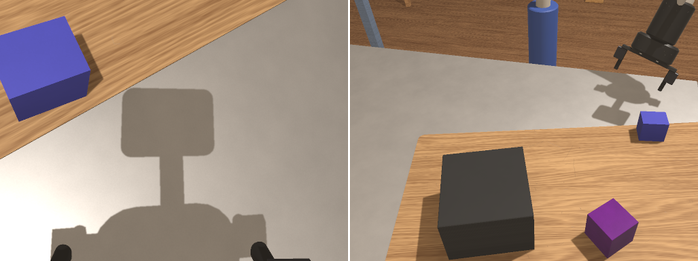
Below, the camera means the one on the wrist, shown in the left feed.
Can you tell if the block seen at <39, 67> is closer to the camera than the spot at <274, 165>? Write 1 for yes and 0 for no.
1

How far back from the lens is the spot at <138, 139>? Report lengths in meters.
0.232 meters.

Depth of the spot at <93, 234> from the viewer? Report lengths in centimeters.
21.0 centimeters.

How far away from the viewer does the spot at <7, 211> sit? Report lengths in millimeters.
200 millimeters.

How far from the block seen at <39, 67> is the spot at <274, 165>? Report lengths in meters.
0.166 meters.

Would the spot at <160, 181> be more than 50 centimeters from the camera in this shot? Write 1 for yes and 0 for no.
0

